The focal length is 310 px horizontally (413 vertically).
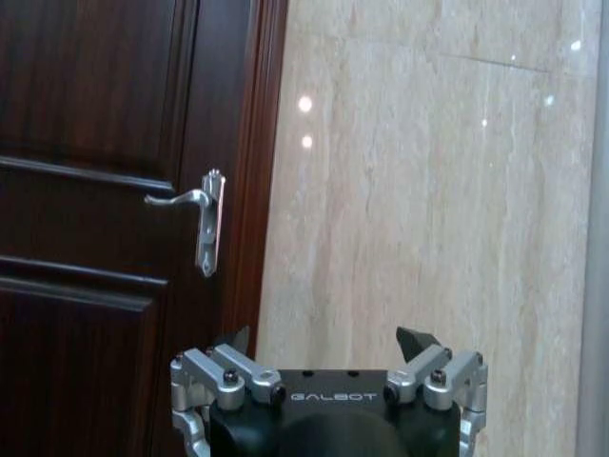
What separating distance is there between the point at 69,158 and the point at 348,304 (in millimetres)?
546

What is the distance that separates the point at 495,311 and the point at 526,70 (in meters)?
0.289

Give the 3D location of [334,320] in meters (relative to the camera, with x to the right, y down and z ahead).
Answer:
(0.041, 0.100, 0.468)

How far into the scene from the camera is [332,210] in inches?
18.69

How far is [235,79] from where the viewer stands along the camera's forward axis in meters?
0.581

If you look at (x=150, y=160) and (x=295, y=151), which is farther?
(x=150, y=160)

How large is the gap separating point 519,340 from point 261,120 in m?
0.465

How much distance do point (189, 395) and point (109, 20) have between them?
646 mm

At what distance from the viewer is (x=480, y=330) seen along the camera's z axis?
471mm

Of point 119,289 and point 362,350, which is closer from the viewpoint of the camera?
point 362,350

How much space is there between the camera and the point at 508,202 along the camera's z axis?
480 mm

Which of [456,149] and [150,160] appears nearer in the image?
[456,149]

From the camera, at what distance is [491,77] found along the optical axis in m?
0.487

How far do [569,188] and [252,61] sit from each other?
1.681ft

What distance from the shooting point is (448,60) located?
487 millimetres

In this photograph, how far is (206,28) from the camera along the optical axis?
584 millimetres

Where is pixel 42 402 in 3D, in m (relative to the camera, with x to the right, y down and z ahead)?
(-0.478, 0.231, 0.556)

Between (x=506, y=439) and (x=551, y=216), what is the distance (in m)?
0.265

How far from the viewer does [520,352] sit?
1.544ft

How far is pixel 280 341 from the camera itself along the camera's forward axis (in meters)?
0.465

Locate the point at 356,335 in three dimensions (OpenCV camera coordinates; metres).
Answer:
(0.074, 0.118, 0.467)
